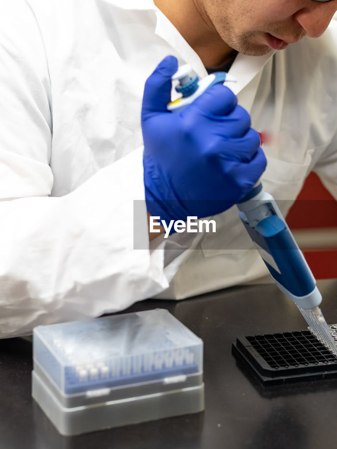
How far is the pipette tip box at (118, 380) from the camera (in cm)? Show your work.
Endpoints: (31, 384), (202, 358)
Real size ≈ 20.0 cm
Size in the image = sqrt((202 - 31)^2 + (384 - 358)^2) = 173 px
Focal length ≈ 650 px
Distance from the camera = focal length * real size / size in the image = 650 * 20.0 / 173 = 75.1 cm
